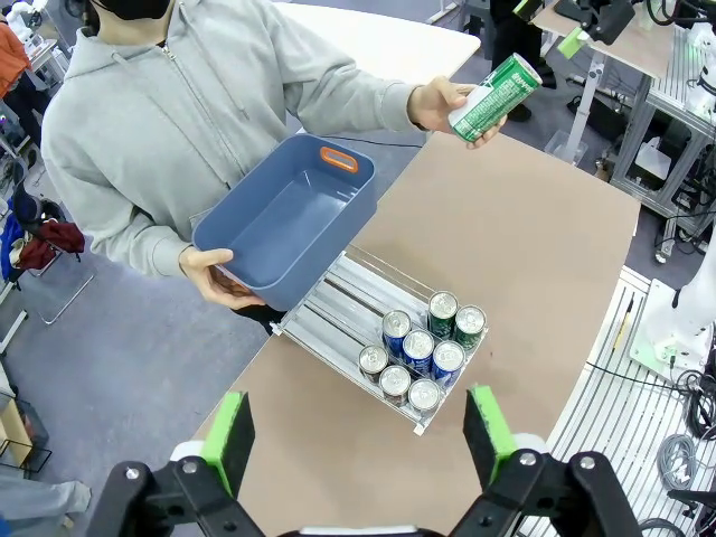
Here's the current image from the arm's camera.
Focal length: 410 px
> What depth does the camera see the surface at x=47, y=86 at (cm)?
255.5 cm.
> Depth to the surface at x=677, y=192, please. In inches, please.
62.4 in.
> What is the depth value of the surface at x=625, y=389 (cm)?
79.5 cm.
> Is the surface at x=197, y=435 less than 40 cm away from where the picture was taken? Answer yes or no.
No.
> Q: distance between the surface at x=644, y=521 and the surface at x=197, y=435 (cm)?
104.7 cm.
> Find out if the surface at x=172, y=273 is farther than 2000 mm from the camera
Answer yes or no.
No.
